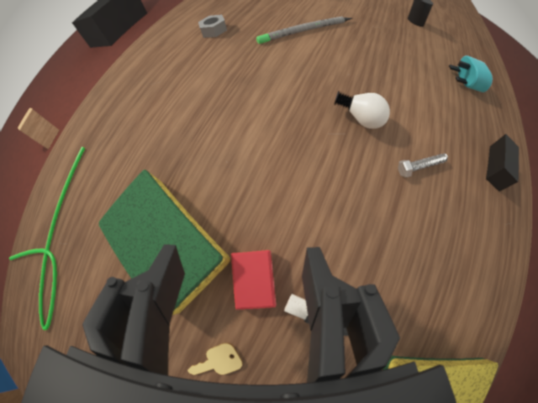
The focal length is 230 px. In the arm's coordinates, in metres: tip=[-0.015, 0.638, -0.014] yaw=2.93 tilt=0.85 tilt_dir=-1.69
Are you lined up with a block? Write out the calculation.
Block: at (253, 280)
Spot straight below the gripper: (253, 264)
Error right in the picture ≈ -0.001 m
Error up in the picture ≈ -0.009 m
Picture right, in the arm's axes = (cos(yaw), sin(yaw)) = (cos(2.93), sin(2.93)) = (-0.978, 0.210)
Picture up, in the arm's axes = (-sin(yaw), cos(yaw)) = (-0.210, -0.978)
Move = error right × picture right + error up × picture up = -0.001 × (-0.978, 0.210) + (-0.009) × (-0.210, -0.978) = (0.003, 0.009) m
Target = tip + move = (-0.015, 0.638) + (0.003, 0.009) = (-0.012, 0.647) m
Distance to move = √(0.003² + 0.009²) = 0.009 m
Lined up (within 0.02 m)? 0.009 < 0.02, so yes
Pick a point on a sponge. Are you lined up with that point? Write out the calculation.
Sponge: at (155, 227)
Spot straight below the gripper: (253, 264)
Error right in the picture ≈ -0.066 m
Error up in the picture ≈ 0.022 m
Picture right, in the arm's axes = (cos(yaw), sin(yaw)) = (cos(2.93), sin(2.93)) = (-0.978, 0.210)
Picture up, in the arm's axes = (-sin(yaw), cos(yaw)) = (-0.210, -0.978)
Move = error right × picture right + error up × picture up = -0.066 × (-0.978, 0.210) + 0.022 × (-0.210, -0.978) = (0.060, -0.035) m
Target = tip + move = (-0.015, 0.638) + (0.060, -0.035) = (0.045, 0.603) m
Distance to move = √(0.060² + (-0.035)²) = 0.069 m
Lined up (within 0.02 m)? 0.069 ≥ 0.02, so no
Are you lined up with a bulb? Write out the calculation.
Bulb: at (366, 108)
Spot straight below the gripper: (253, 264)
Error right in the picture ≈ 0.086 m
Error up in the picture ≈ 0.111 m
Picture right, in the arm's axes = (cos(yaw), sin(yaw)) = (cos(2.93), sin(2.93)) = (-0.978, 0.210)
Picture up, in the arm's axes = (-sin(yaw), cos(yaw)) = (-0.210, -0.978)
Move = error right × picture right + error up × picture up = 0.086 × (-0.978, 0.210) + 0.111 × (-0.210, -0.978) = (-0.107, -0.090) m
Target = tip + move = (-0.015, 0.638) + (-0.107, -0.090) = (-0.122, 0.548) m
Distance to move = √((-0.107)² + (-0.090)²) = 0.140 m
Lined up (within 0.02 m)? 0.140 ≥ 0.02, so no
